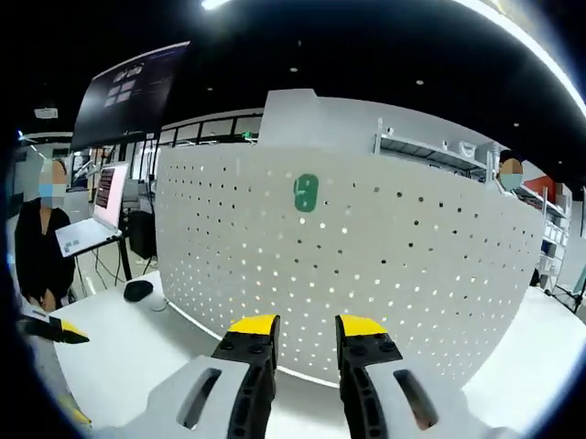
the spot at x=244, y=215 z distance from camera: 25.3 cm
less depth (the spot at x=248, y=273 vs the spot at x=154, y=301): the spot at x=248, y=273
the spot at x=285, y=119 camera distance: 265.1 cm
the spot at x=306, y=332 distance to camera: 25.0 cm
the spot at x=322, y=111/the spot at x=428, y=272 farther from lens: the spot at x=322, y=111
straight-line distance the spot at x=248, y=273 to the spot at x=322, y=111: 289.0 cm
